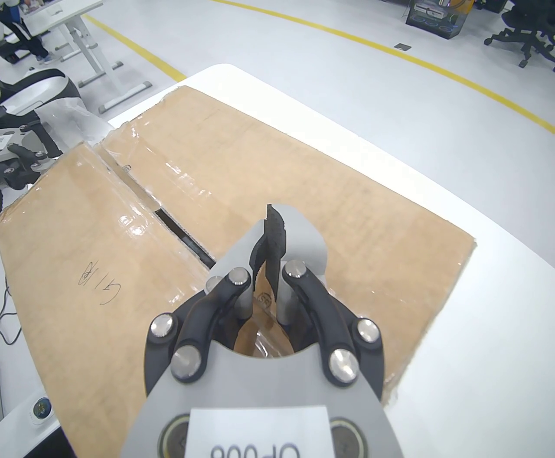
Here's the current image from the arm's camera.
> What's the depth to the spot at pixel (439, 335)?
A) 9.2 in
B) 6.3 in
A
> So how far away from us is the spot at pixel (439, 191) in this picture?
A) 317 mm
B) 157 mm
A
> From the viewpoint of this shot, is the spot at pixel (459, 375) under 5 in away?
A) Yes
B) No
B
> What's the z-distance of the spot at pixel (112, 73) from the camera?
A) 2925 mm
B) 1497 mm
B
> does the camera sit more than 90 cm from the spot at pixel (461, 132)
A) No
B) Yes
B
